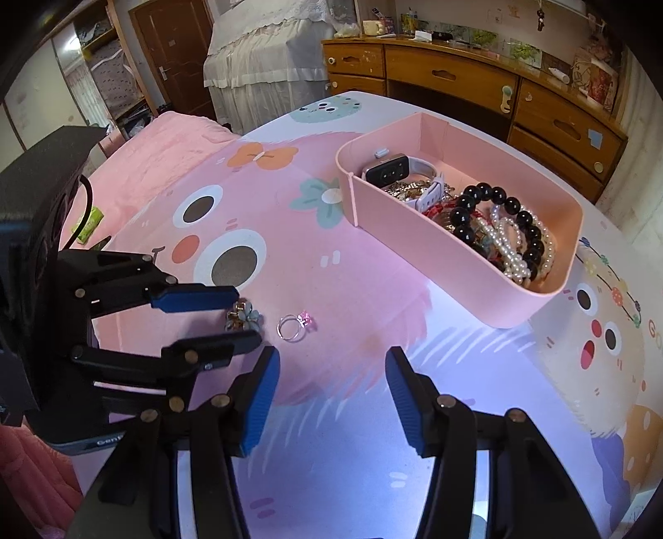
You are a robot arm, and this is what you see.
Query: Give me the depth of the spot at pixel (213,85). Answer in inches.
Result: The camera is 57.6 in from the spot at pixel (213,85).
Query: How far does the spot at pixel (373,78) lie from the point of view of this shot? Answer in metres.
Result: It's roughly 0.741 m from the lens.
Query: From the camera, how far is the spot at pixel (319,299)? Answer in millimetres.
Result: About 164 mm.
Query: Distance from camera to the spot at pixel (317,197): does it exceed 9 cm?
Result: yes
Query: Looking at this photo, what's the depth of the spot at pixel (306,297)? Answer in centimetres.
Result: Estimated at 16.6 cm.
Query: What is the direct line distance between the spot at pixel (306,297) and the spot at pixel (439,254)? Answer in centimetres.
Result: Approximately 8.8 cm.
